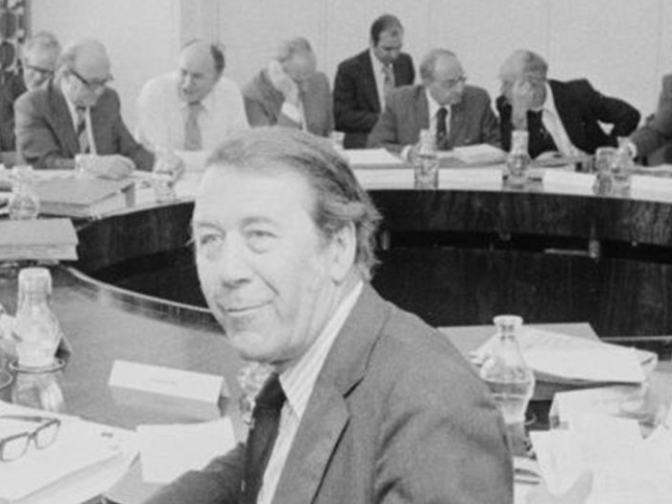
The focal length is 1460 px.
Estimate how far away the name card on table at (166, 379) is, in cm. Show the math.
Opposite edges: (109, 373), (222, 392)
Real size ~ 21.5 cm
Size in pixels = sqrt((222 - 109)**2 + (392 - 373)**2) = 115 px
Depth = focal length * real size / size in pixels = 1460 * 21.5 / 115 = 273.0 cm
